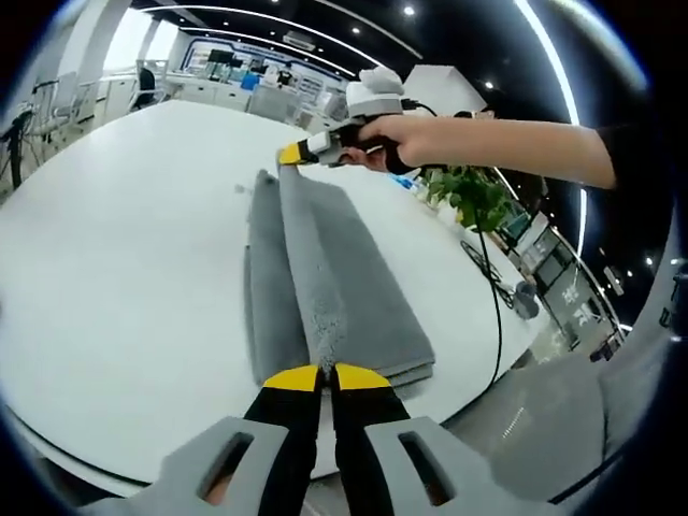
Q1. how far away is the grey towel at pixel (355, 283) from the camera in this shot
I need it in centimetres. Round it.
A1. 24 centimetres

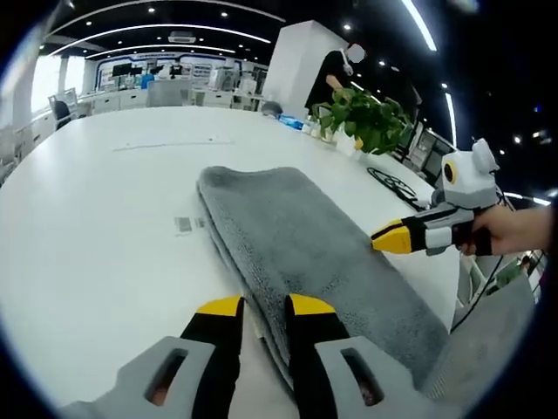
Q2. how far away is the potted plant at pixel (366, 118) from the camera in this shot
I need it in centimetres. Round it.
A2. 52 centimetres

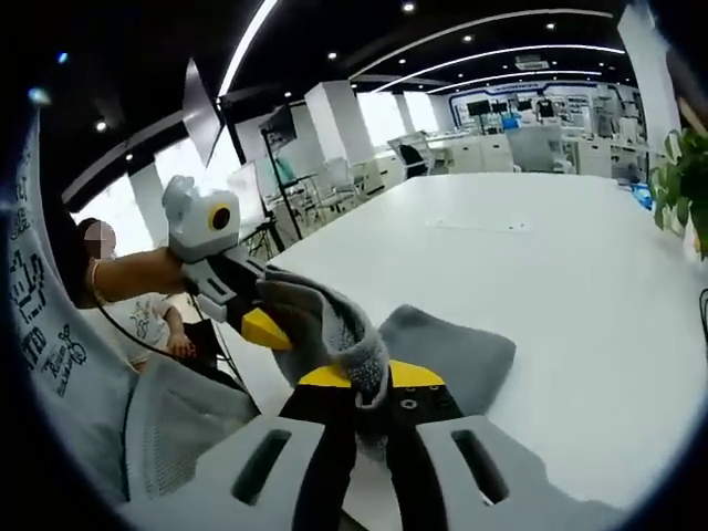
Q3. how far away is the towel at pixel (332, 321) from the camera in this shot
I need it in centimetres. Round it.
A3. 12 centimetres

